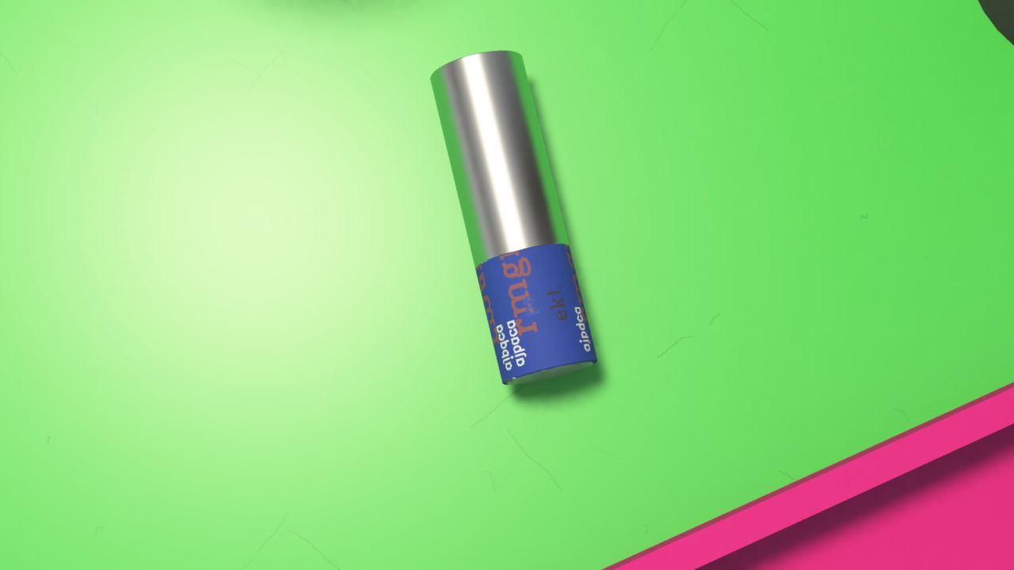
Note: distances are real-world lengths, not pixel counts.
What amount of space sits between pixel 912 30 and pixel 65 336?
0.667ft

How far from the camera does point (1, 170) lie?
35.7 cm

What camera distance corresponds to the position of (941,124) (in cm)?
36.0

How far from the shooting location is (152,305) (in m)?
0.35

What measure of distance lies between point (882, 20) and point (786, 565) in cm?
12.6

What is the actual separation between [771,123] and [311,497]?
0.13m

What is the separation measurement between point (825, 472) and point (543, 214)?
0.08 meters

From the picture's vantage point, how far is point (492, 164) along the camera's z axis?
1.104 ft

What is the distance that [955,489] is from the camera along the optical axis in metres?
0.34

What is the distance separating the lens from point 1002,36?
14.29 inches

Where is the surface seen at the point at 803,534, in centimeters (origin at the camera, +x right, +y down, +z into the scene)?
(6.4, 5.4, 34.2)

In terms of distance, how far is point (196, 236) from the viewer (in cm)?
35.5

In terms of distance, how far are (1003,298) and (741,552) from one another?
3.22 inches

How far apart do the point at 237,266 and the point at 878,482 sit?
0.480 feet

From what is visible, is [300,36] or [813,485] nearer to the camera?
[813,485]

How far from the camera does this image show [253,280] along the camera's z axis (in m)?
0.35

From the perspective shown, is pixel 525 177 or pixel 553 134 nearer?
pixel 525 177

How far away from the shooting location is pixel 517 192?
13.21 inches

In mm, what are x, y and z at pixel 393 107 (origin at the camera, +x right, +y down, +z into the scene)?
(-26, -40, 360)

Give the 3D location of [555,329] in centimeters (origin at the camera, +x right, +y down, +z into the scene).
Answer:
(1.0, 0.9, 33.1)
